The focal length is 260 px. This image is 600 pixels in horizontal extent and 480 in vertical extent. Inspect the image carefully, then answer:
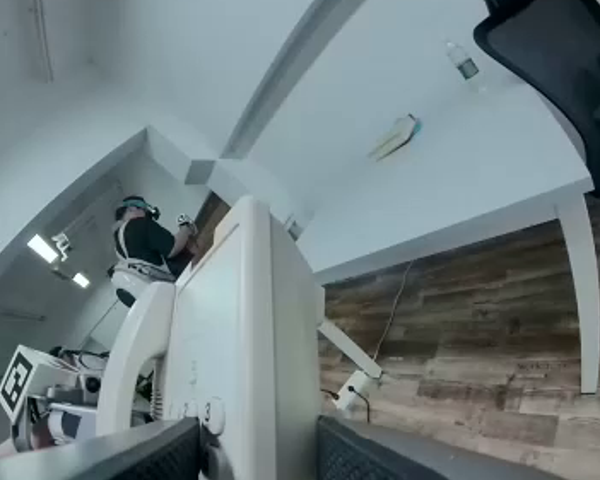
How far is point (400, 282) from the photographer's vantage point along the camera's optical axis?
4.778 feet

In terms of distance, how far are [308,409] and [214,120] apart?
1792 millimetres

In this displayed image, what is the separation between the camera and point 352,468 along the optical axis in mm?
60

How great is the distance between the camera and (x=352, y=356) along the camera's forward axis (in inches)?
40.49

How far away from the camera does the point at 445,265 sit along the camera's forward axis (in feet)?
4.229

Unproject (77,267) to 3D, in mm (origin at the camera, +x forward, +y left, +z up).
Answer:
(3444, 3744, -292)

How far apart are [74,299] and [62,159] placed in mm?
4149

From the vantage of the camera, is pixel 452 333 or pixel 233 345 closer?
pixel 233 345

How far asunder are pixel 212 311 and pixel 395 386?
3.697ft

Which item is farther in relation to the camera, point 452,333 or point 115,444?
point 452,333

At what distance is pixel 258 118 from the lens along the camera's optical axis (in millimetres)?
1568

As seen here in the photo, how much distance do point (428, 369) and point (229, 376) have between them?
1.103 m

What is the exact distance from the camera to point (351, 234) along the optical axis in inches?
26.73

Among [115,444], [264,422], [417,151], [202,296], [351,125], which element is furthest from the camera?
[351,125]

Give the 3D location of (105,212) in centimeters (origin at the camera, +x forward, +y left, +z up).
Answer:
(316.7, 276.9, 52.0)

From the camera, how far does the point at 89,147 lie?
1409 mm

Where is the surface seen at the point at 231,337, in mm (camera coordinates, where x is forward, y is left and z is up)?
(89, 25, -36)

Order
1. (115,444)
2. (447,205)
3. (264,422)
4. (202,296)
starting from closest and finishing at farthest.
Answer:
(115,444)
(264,422)
(202,296)
(447,205)

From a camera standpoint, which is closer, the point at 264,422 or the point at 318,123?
the point at 264,422

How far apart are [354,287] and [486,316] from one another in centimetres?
94.5

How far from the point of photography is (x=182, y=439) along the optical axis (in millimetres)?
66

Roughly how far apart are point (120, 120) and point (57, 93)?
1.974 ft

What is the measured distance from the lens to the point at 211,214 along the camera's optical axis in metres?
2.695
